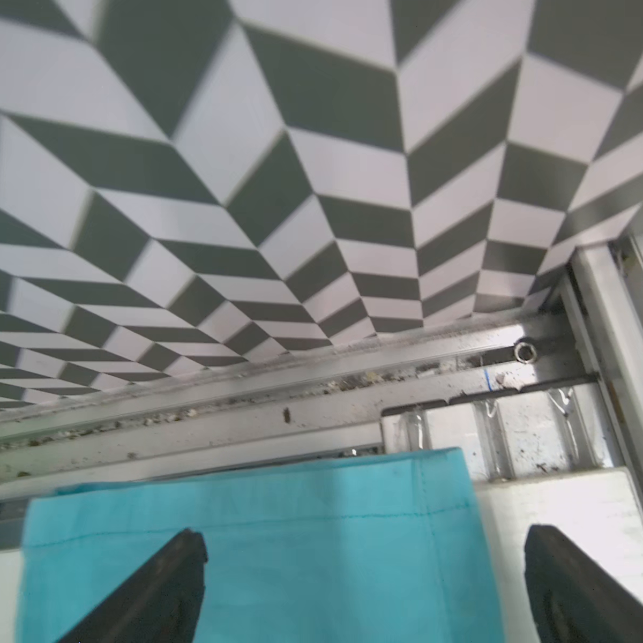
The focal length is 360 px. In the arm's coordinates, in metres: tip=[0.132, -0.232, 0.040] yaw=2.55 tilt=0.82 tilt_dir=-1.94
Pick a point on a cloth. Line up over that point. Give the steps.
Cloth: pixel (356, 518)
Going straight down, the gripper lands at: (369, 521)
Offset right in the image: about -0.005 m
Offset up in the image: about 0.000 m
Image right, in the arm's axes = (cos(yaw), sin(yaw)) = (cos(2.55), sin(2.55)) = (-0.830, 0.558)
Image up, in the arm's axes = (-sin(yaw), cos(yaw)) = (-0.558, -0.830)
Move = offset right * image right + offset up * image up = -0.005 * (-0.830, 0.558) + 0.000 * (-0.558, -0.830) = (0.004, -0.003) m
New position = tip + move = (0.132, -0.232) + (0.004, -0.003) = (0.136, -0.235) m
Distance to move = sqrt(0.004^2 + (-0.003)^2) = 0.005 m
Lined up already (within 0.02 m)? 0.005 < 0.02, so yes
